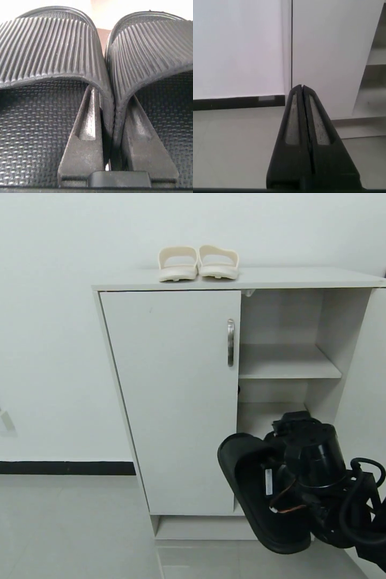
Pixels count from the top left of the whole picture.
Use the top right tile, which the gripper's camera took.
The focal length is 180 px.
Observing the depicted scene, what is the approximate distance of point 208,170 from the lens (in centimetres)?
60.7

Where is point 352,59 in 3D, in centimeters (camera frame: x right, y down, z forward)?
(18.0, -10.6, 49.9)

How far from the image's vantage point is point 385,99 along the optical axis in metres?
0.718

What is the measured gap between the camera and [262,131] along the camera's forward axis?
2.403 ft

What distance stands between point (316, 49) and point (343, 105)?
237 mm

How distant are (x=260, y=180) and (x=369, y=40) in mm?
549

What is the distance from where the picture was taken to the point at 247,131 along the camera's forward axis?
73.0cm

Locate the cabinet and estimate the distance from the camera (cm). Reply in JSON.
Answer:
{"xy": [331, 59], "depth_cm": 48.9}

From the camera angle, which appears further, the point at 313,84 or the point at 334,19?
the point at 313,84

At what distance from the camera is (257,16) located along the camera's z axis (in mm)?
622

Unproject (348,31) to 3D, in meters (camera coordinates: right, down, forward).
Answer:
(0.150, -0.166, 0.450)

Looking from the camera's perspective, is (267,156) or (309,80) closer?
(309,80)

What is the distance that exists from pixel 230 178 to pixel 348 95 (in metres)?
0.489

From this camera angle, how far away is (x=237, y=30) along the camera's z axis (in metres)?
0.640

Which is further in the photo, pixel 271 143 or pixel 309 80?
pixel 271 143

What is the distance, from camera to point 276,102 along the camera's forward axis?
0.823m

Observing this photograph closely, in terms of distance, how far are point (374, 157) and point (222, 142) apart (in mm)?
597

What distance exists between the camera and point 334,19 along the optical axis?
16.81 inches
